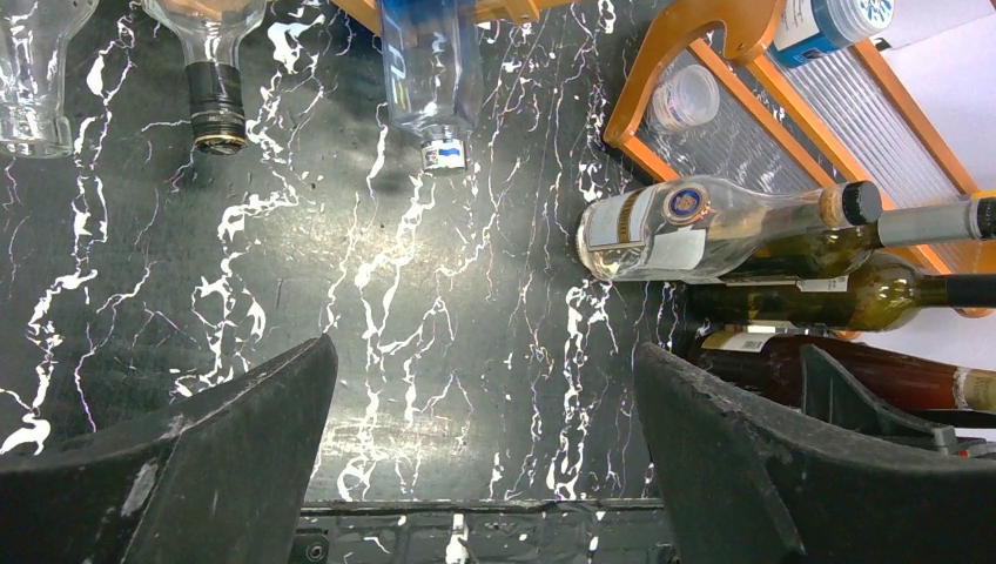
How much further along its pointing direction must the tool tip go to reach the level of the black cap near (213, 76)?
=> ~19.2 cm.
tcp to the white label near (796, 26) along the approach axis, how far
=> ~34.9 cm.
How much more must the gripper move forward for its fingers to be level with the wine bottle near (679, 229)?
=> ~21.5 cm.
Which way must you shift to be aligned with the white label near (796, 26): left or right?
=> Right.
